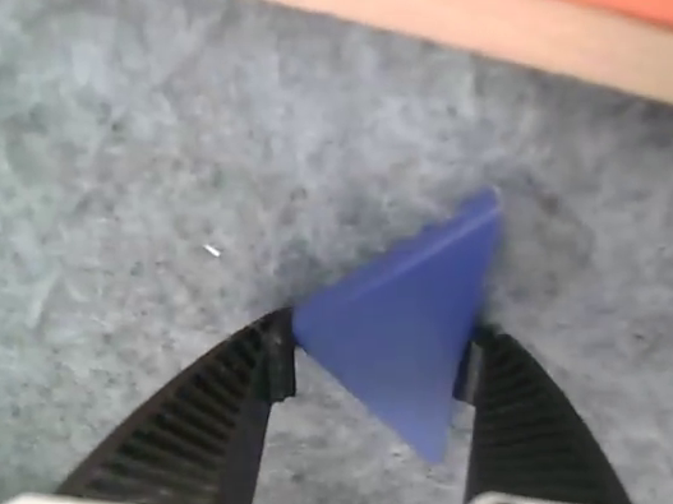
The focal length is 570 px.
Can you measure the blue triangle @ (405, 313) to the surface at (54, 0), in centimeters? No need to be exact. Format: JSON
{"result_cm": 8}
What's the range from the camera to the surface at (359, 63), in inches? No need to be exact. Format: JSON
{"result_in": 4}
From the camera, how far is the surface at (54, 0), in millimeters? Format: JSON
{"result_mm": 86}
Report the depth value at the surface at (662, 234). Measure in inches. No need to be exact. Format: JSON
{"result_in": 4}
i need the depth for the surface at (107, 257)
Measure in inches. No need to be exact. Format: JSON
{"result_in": 4}
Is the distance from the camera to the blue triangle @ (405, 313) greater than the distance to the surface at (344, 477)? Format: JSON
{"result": false}
